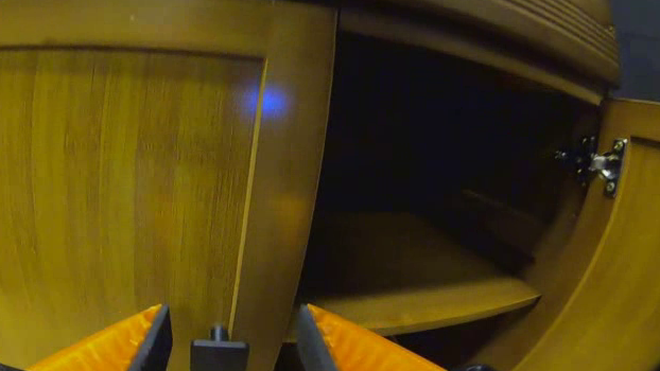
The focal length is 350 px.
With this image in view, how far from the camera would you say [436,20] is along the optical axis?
0.156 metres

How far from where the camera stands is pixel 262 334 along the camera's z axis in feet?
0.646

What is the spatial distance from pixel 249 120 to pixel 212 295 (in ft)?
0.380

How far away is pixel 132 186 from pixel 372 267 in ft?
0.786

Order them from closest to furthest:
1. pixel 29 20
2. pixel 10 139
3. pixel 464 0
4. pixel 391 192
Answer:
pixel 29 20, pixel 10 139, pixel 464 0, pixel 391 192

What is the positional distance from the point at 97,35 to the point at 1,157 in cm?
9.4

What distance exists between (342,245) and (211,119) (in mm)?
253

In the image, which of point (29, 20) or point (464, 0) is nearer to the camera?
point (29, 20)

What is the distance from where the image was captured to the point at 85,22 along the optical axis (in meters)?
0.107

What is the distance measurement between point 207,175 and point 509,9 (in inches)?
8.06

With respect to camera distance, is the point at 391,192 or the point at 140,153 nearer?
the point at 140,153

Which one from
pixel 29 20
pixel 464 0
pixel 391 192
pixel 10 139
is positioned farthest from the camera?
pixel 391 192

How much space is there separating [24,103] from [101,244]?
0.316ft

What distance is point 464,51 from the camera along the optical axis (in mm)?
168

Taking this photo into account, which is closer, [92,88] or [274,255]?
[92,88]

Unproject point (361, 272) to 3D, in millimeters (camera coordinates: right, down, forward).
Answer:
(32, 91, 306)

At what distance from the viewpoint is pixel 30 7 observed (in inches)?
3.61

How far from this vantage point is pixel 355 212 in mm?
484

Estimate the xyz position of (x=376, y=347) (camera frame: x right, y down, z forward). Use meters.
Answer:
(0.021, 0.067, 0.113)

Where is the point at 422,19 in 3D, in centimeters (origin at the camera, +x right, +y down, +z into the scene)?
(5.4, -9.4, 15.4)

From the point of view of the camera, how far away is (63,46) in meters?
0.108

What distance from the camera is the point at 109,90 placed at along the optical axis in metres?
0.126

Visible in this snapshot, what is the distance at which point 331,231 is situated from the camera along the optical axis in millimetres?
402
